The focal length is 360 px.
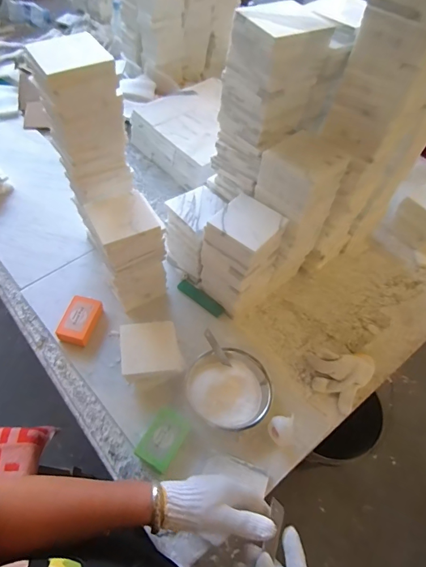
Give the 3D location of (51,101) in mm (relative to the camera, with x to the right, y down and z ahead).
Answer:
(-233, -258, 519)

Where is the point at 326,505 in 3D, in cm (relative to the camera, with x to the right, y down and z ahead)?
(39.6, 79.1, 124.7)

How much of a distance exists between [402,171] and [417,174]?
436 millimetres

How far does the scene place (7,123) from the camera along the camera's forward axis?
105.3cm

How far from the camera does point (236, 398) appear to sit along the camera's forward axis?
0.62 meters

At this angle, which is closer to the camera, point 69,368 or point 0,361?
point 69,368

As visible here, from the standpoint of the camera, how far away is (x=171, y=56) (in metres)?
1.19

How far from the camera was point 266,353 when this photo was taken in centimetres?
71.6

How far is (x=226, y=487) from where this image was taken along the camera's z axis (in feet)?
1.39

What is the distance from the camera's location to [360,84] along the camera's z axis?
0.56 meters

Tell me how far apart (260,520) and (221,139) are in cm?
58.7

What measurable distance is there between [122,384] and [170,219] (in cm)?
33.2

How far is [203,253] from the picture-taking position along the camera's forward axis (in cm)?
68.7

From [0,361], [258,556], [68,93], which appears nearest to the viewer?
[258,556]

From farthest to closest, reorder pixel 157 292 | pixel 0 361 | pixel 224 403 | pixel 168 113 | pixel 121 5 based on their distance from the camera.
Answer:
pixel 0 361
pixel 121 5
pixel 168 113
pixel 157 292
pixel 224 403

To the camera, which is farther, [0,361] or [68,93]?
[0,361]

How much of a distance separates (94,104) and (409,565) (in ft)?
5.29

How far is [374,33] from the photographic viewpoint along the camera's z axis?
526 millimetres

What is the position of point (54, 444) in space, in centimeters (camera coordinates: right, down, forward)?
(-59.4, 60.6, 124.5)

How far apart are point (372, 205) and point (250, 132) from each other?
0.34m

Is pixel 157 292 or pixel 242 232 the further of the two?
pixel 157 292

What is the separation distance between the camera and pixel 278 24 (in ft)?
1.69

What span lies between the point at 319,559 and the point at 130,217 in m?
1.27
